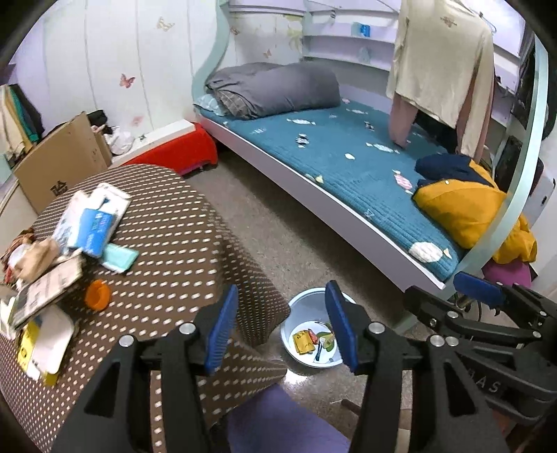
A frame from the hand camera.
point (x=222, y=99) depth estimate: 1.12 m
point (x=445, y=125) depth estimate: 0.88 m
point (x=153, y=80) depth estimate: 1.07 m
point (x=201, y=106) depth estimate: 1.37 m
